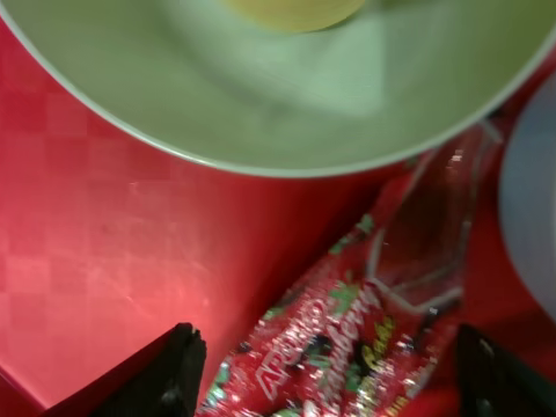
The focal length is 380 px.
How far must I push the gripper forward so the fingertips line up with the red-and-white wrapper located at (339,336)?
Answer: approx. 0.8 in
